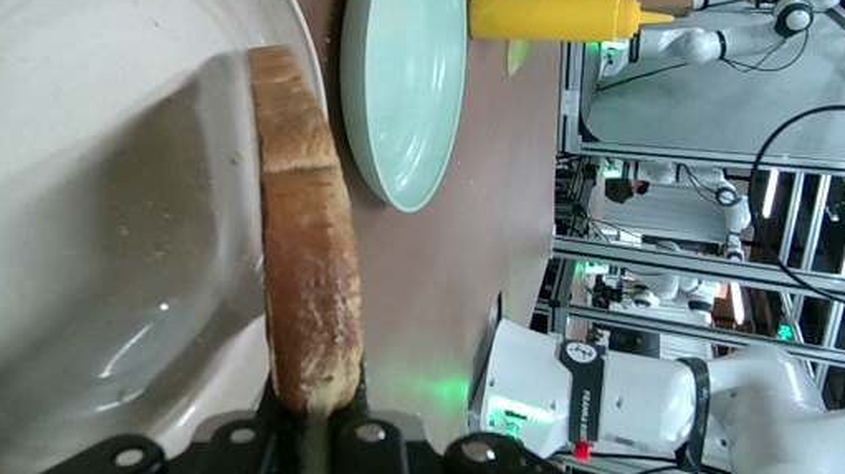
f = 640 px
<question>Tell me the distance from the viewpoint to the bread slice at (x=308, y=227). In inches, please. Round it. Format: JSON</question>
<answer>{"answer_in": 5}</answer>
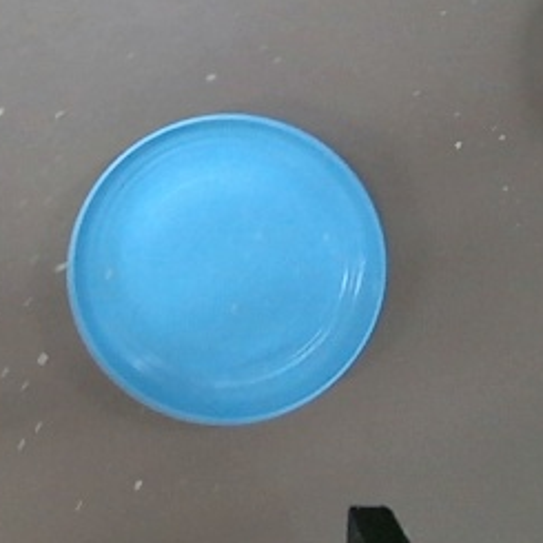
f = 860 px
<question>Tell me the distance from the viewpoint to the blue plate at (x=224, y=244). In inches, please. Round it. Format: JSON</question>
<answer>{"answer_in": 22}</answer>
